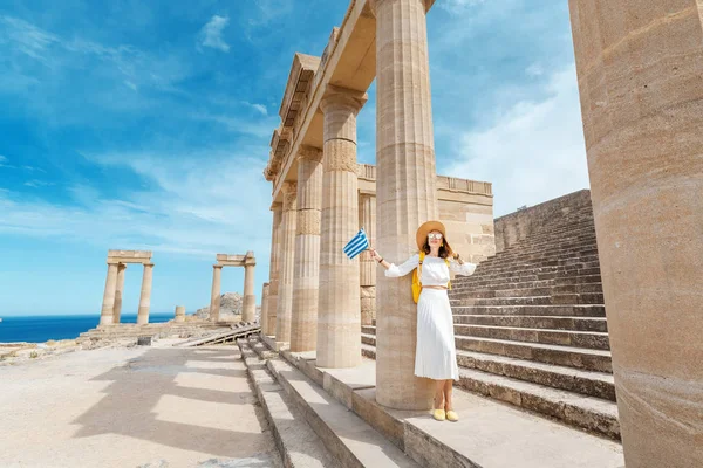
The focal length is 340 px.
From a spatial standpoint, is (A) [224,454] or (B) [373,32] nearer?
(A) [224,454]

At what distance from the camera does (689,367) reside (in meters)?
1.40

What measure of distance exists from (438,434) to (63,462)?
15.9ft

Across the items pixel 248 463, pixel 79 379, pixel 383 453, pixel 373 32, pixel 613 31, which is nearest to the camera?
pixel 613 31

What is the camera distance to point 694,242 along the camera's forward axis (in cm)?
142

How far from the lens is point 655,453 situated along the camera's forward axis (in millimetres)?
1517

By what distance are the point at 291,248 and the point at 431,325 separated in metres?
9.80

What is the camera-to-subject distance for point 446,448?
2840 millimetres

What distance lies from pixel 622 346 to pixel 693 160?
0.91 meters

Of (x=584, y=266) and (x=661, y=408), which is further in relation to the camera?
(x=584, y=266)

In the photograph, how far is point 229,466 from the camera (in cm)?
428

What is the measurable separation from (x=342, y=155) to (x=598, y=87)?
22.0 ft

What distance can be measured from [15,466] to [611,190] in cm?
699

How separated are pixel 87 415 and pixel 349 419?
5.21 metres

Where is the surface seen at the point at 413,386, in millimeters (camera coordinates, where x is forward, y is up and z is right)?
(4082, -1817, 731)

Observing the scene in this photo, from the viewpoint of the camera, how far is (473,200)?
16266mm

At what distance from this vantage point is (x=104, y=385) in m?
8.80

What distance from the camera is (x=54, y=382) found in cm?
934

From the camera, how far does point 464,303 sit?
9.00m

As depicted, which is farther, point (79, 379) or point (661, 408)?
point (79, 379)

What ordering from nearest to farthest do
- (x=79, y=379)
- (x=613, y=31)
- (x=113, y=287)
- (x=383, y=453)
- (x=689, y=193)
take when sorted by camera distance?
(x=689, y=193) < (x=613, y=31) < (x=383, y=453) < (x=79, y=379) < (x=113, y=287)

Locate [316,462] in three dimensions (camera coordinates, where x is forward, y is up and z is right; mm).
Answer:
(3934, -2623, -396)

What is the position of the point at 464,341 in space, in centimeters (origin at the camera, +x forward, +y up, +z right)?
(629, -196, 207)
